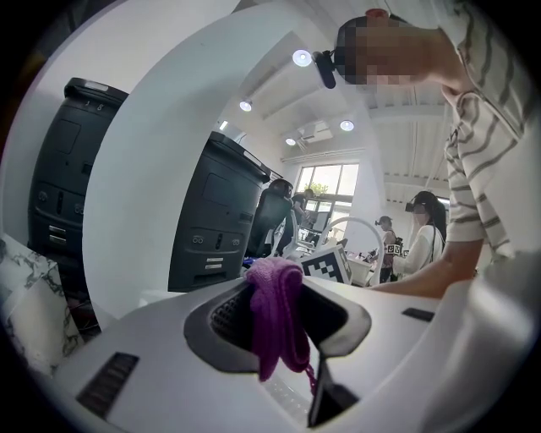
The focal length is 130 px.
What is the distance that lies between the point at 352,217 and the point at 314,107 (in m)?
5.711

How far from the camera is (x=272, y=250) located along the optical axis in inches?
54.69

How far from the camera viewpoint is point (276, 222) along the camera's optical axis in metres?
1.327

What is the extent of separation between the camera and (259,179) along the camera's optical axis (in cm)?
78.2

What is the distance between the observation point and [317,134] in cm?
496.1

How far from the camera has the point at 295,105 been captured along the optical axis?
4.138m

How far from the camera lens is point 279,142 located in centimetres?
649.2

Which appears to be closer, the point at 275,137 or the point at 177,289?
the point at 177,289

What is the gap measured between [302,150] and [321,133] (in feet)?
4.784

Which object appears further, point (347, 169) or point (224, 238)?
point (347, 169)

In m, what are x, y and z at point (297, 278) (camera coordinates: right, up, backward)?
(0.020, -0.048, -0.091)

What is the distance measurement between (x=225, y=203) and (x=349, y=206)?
17.324 feet

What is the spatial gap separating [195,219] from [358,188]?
5362 mm

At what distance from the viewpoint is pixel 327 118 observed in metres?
4.153

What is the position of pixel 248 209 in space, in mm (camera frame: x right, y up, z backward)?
(-140, 37, -758)

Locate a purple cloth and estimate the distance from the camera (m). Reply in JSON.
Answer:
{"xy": [275, 318], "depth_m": 0.076}

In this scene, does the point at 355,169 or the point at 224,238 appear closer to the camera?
the point at 224,238

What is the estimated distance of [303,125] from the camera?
16.764 ft
